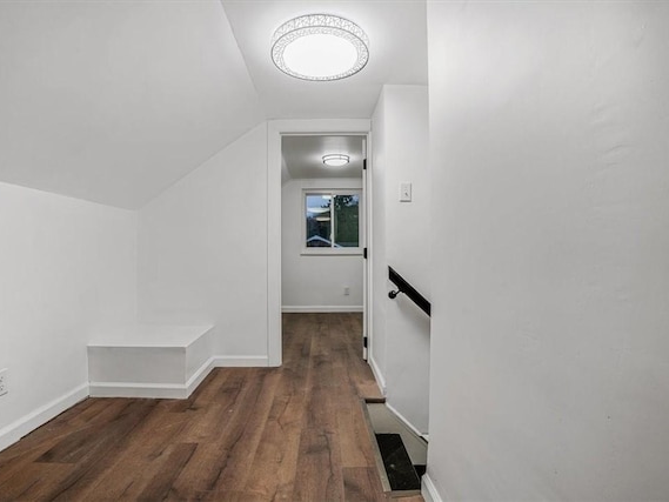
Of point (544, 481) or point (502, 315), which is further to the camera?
point (502, 315)

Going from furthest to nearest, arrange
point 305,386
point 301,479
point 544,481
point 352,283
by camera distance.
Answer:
point 352,283 > point 305,386 > point 301,479 > point 544,481

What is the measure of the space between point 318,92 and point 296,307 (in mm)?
3854

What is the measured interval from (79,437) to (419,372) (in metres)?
1.93

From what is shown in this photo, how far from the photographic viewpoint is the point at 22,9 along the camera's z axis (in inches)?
42.7

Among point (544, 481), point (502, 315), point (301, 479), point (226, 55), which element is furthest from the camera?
point (226, 55)

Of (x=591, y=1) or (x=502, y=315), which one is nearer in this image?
(x=591, y=1)

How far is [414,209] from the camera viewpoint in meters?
2.37

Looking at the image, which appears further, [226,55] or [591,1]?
[226,55]

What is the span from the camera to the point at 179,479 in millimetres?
1472

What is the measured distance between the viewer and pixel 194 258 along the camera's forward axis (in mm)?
2915

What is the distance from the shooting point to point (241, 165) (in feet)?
9.59

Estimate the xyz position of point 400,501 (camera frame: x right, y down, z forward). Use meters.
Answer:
(0.25, 0.95, 1.37)

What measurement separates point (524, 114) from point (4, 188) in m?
2.17

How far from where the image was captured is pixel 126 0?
1.30 m

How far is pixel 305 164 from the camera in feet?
15.9

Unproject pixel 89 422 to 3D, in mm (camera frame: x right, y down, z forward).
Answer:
(-1351, 947, 1936)

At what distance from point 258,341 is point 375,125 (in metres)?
1.95

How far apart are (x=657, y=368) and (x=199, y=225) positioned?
2.90m

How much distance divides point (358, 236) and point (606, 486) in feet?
17.5

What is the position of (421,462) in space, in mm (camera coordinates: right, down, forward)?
(463, 1133, 1947)

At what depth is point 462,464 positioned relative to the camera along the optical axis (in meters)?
1.09

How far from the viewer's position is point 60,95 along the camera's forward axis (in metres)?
1.42
